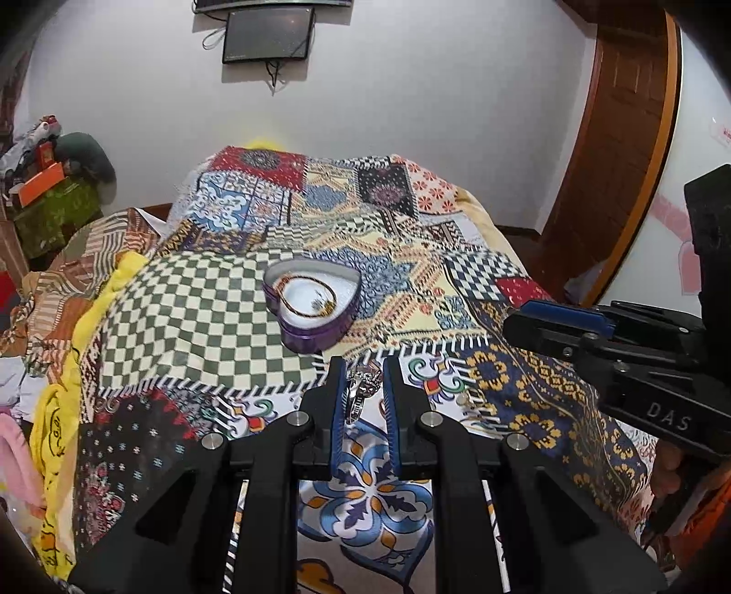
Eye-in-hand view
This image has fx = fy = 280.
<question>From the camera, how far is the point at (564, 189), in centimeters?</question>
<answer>161.1 cm.</answer>
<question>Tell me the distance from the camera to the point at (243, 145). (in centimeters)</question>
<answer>116.8 cm.</answer>
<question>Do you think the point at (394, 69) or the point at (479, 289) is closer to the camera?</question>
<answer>The point at (479, 289).</answer>
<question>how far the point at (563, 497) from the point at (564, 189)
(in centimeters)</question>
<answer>228.3 cm.</answer>
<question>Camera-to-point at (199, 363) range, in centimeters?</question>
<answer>20.8 cm.</answer>
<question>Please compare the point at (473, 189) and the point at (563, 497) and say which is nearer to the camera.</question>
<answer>The point at (563, 497).</answer>
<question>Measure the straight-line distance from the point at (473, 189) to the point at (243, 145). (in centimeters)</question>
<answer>141.6 cm.</answer>
